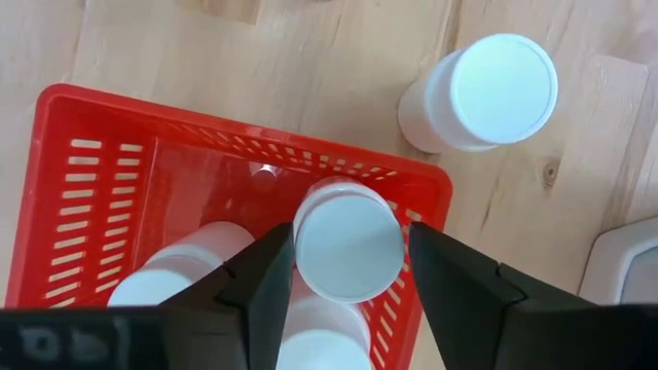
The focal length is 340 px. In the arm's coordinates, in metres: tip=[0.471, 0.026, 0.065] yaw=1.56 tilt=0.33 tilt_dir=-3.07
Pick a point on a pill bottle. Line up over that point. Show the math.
Pill bottle: pixel (349, 247)
Spot straight below the gripper: (359, 241)
Error right in the image ≈ -0.004 m
Error up in the image ≈ -0.001 m
Image right, in the arm's axes = (cos(yaw), sin(yaw)) = (cos(1.56), sin(1.56)) = (0.011, 1.000)
Image up, in the arm's axes = (-sin(yaw), cos(yaw)) = (-1.000, 0.011)
Move = error right · image right + error up · image up = -0.004 · (0.011, 1.000) + (-0.001) · (-1.000, 0.011) = (0.001, -0.004) m
Target = tip + move = (0.471, 0.026) + (0.001, -0.004) = (0.472, 0.022) m
Distance to move = √(0.001² + (-0.004)²) = 0.004 m
Lined up already (within 0.02 m)? 0.004 < 0.02, so yes
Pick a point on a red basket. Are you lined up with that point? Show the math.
Red basket: pixel (94, 165)
Spot straight below the gripper: (359, 241)
Error right in the image ≈ -0.112 m
Error up in the image ≈ 0.025 m
Image right, in the arm's axes = (cos(yaw), sin(yaw)) = (cos(1.56), sin(1.56)) = (0.011, 1.000)
Image up, in the arm's axes = (-sin(yaw), cos(yaw)) = (-1.000, 0.011)
Move = error right · image right + error up · image up = -0.112 · (0.011, 1.000) + 0.025 · (-1.000, 0.011) = (-0.026, -0.112) m
Target = tip + move = (0.471, 0.026) + (-0.026, -0.112) = (0.445, -0.086) m
Distance to move = √((-0.026)² + (-0.112)²) = 0.115 m
Lined up (within 0.02 m)? 0.115 ≥ 0.02, so no
